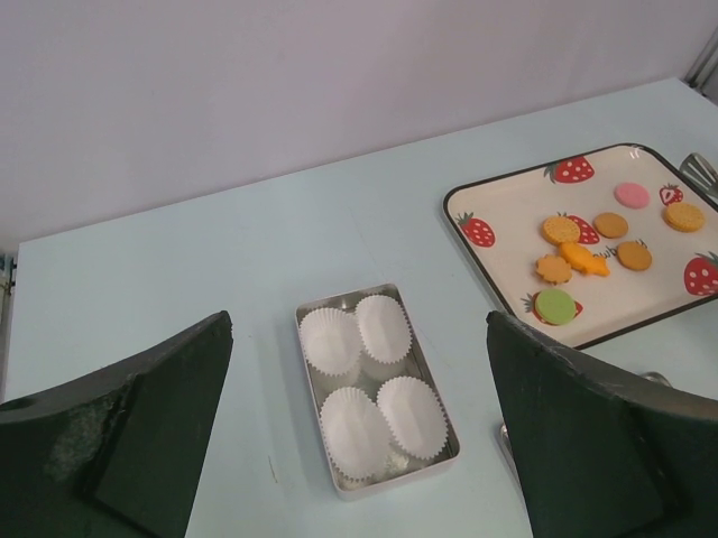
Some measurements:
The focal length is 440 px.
On a centred gripper, which side is a bumper pad against the dotted yellow cookie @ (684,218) least needed, right or left?

left

After releasing the green disc @ (554,305), which way in the camera image should the wrist move to get to the dotted yellow cookie, right or left?

right

